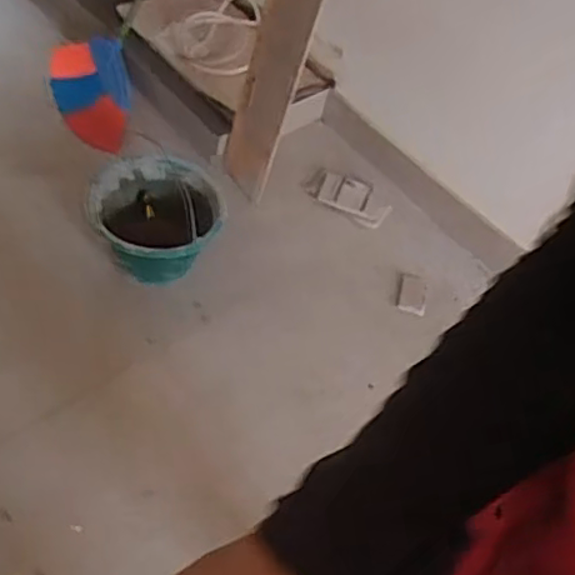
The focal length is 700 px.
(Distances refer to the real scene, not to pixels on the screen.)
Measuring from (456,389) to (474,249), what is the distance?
1421mm

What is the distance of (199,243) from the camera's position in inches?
58.52

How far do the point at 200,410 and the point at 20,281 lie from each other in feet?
1.565

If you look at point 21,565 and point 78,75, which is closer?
point 21,565

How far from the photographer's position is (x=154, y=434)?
4.449 feet

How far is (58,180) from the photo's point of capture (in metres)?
1.664

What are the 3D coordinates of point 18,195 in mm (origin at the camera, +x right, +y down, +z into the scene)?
(-655, -220, 1697)

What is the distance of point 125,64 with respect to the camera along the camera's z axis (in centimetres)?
176.3

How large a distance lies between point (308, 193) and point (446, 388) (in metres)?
1.492

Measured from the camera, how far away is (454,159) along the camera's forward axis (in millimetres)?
1565

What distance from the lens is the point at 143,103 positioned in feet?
5.803

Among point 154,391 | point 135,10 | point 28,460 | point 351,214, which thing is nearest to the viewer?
point 28,460

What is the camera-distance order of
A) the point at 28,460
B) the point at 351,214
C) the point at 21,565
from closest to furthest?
the point at 21,565 → the point at 28,460 → the point at 351,214

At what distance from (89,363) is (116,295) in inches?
6.68

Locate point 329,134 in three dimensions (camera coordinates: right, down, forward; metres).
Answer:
(0.104, -0.398, 1.950)

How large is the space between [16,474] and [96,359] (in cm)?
27.9

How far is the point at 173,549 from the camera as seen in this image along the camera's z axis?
3.981ft

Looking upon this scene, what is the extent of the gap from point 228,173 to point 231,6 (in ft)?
2.087

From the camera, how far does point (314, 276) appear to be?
166.4cm

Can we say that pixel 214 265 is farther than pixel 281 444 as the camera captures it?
Yes

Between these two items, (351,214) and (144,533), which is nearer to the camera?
(144,533)

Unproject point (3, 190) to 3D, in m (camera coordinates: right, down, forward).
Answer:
(-0.693, -0.233, 1.699)

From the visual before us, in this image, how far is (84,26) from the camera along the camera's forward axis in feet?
7.132
